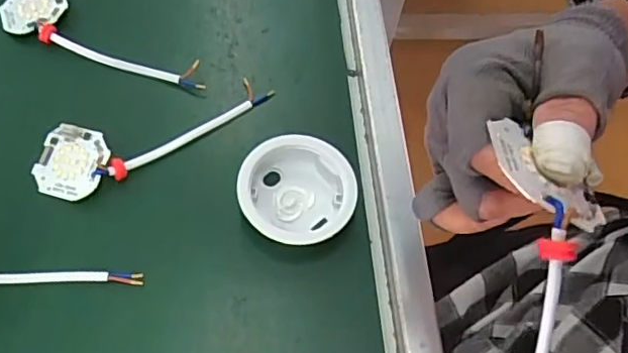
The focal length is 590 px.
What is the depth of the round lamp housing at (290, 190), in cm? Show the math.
Opposite edges: (236, 190), (358, 190)
Physical size ~ 7.7 cm
Apparent size = 358 - 236 = 122 px
Distance = focal length * physical size / apparent size = 590 * 7.7 / 122 = 37.2 cm
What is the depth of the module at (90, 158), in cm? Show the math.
Opposite edges: (33, 179), (246, 78)
Physical size ~ 15.6 cm
Apparent size = sqrt((246 - 33)**2 + (179 - 78)**2) = 236 px
Distance = focal length * physical size / apparent size = 590 * 15.6 / 236 = 39.0 cm
